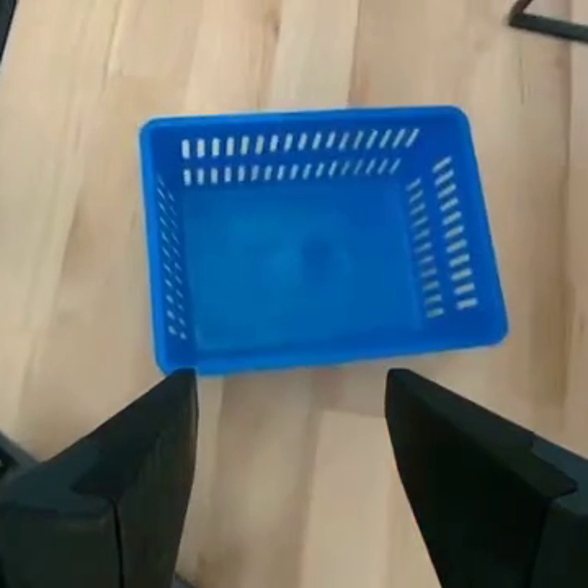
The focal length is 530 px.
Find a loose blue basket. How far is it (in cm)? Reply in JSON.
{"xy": [314, 240], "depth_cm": 28.8}
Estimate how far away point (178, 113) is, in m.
0.30
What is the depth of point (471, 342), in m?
0.23
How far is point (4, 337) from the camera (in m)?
0.26
